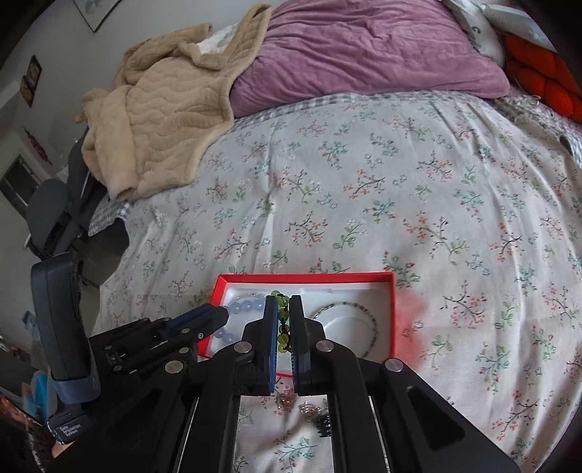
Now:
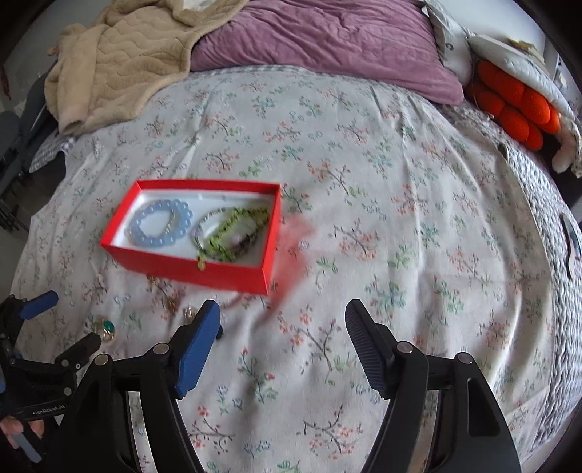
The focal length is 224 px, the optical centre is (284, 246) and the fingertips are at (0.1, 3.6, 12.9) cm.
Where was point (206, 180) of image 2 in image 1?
[306, 274]
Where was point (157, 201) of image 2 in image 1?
[250, 294]
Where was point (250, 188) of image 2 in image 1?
[359, 280]
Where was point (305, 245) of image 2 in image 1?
[419, 325]
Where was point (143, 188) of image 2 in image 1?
[231, 281]
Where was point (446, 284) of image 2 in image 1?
[543, 331]
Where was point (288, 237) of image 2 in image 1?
[400, 317]
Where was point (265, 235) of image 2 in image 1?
[385, 335]
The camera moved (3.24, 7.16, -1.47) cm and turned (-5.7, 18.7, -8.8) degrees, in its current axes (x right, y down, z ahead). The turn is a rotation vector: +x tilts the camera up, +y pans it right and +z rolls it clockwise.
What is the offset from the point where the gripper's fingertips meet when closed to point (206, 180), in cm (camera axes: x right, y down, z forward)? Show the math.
Match in image 1: (306, 274)
Lens distortion: too large to triangulate
Depth ≈ 21.5 cm
Right of the camera ≈ -8.1 cm
Down from the camera ≈ -6.8 cm
Offset = (right, down, depth) - fingertips = (-8.1, -6.8, 21.5) - (0.1, 3.6, 12.9) = (-8.2, -10.4, 8.6) cm
Between the fingers? no
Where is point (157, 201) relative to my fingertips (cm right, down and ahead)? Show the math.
Match in image 1: (250, 294)
Lens distortion: too large to triangulate
Depth ≈ 22.0 cm
Right of the camera ≈ -14.4 cm
Down from the camera ≈ -5.0 cm
Offset = (right, down, depth) - fingertips = (-14.4, -5.0, 22.0) - (0.1, 3.6, 12.9) = (-14.5, -8.6, 9.1) cm
Between the fingers? no
